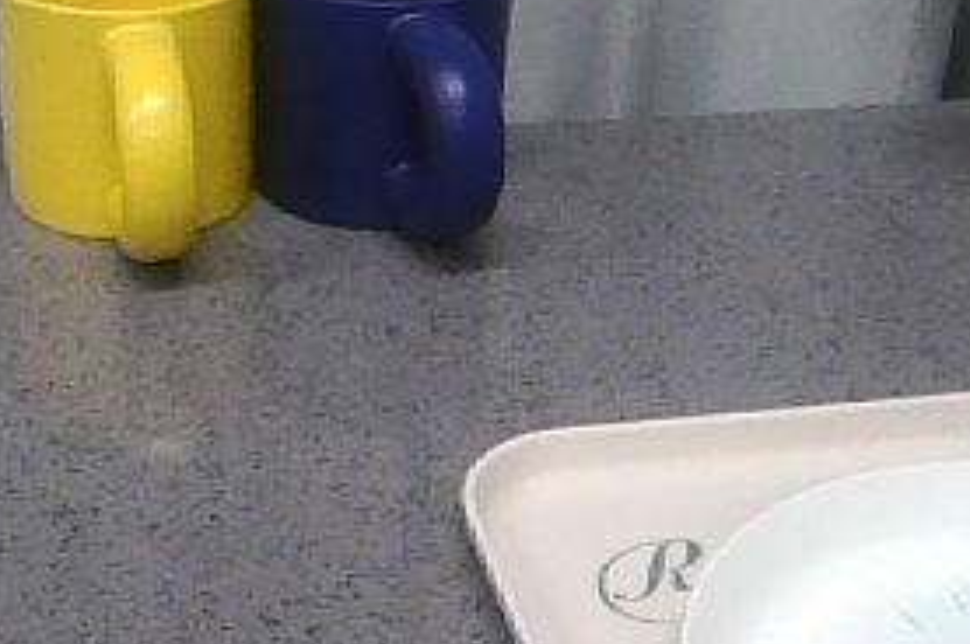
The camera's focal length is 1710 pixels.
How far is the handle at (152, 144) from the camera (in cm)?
53.1
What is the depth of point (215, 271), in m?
0.57
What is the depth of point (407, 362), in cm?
51.4
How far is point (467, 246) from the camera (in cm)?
58.1
